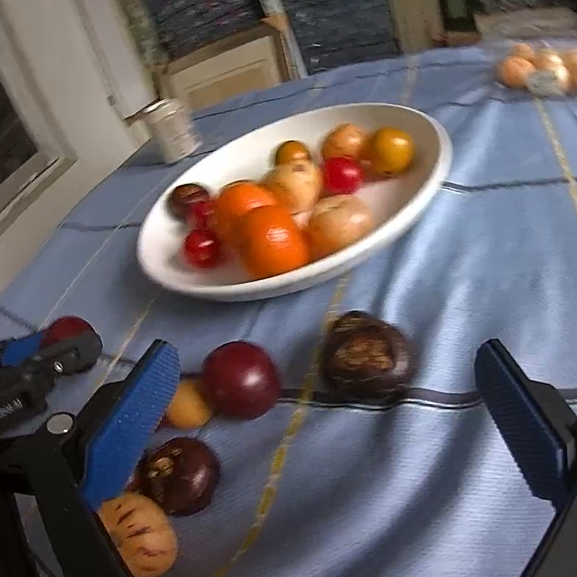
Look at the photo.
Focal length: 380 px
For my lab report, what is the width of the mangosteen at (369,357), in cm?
~4 centimeters
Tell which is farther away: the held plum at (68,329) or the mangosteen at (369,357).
the held plum
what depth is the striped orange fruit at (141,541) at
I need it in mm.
~108 millimeters
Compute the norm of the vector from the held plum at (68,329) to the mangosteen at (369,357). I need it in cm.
~18 centimeters
